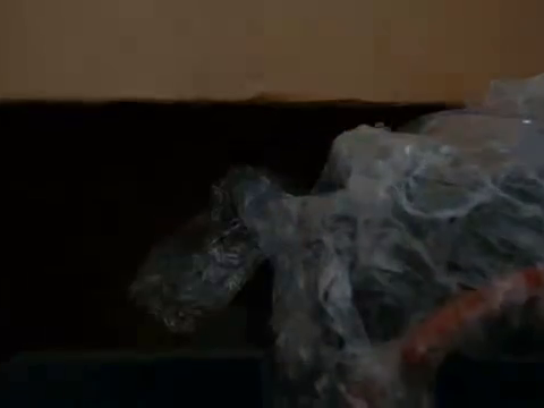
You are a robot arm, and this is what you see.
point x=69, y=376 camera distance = 1.3 in
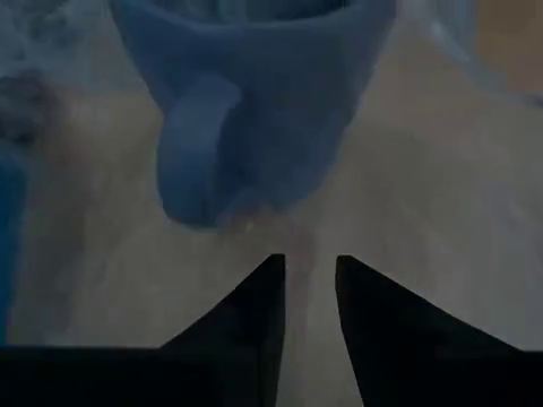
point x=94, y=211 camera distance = 6.7 in
